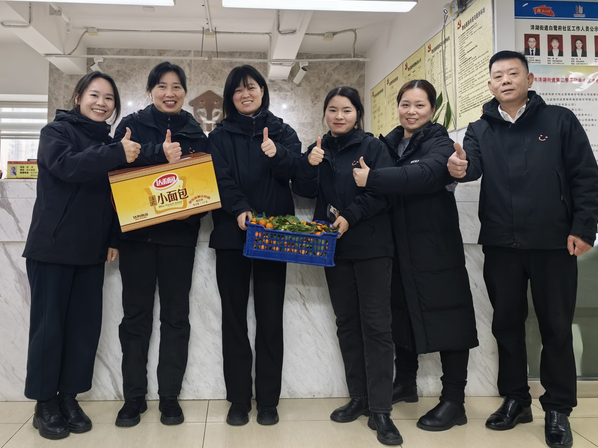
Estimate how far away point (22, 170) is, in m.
2.715
